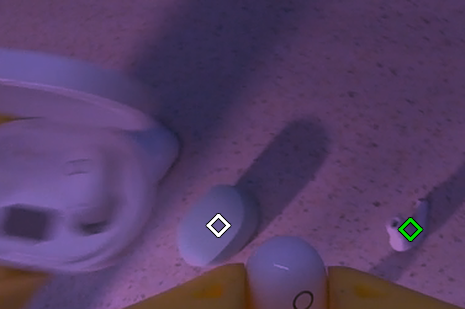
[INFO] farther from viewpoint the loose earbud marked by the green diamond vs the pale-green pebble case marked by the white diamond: the pale-green pebble case
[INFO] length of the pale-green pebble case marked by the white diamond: 6.2 cm
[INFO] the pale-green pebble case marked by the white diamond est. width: 4.4 cm
